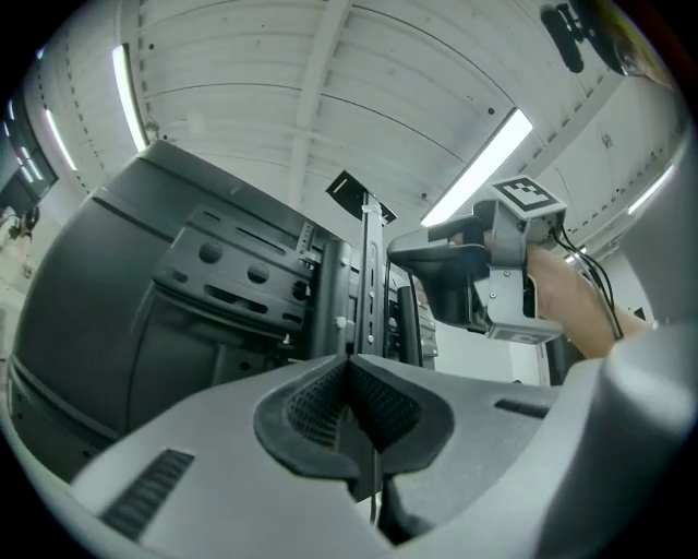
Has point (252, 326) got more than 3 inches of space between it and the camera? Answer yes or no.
Yes.

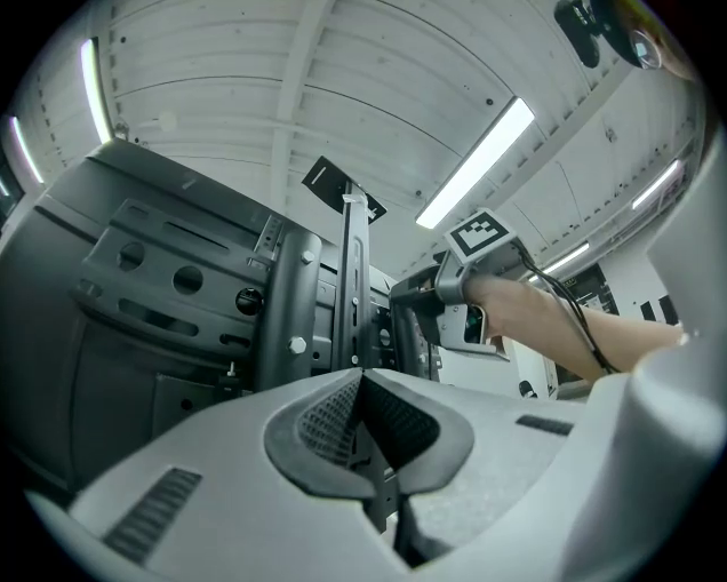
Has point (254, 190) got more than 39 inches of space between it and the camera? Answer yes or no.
Yes.

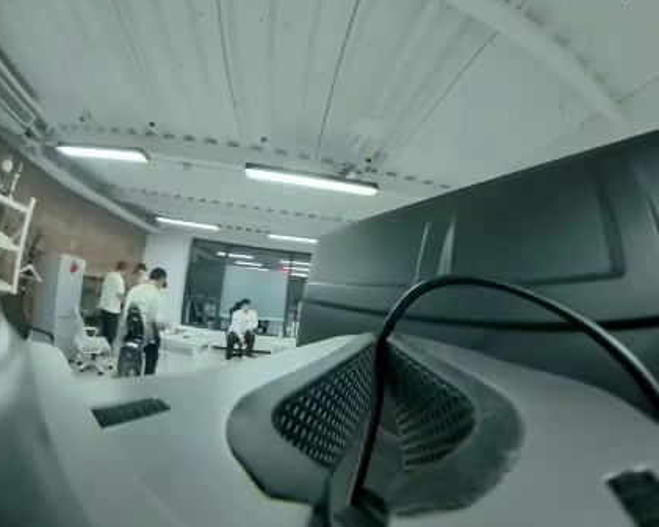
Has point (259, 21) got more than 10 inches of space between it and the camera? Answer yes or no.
Yes.

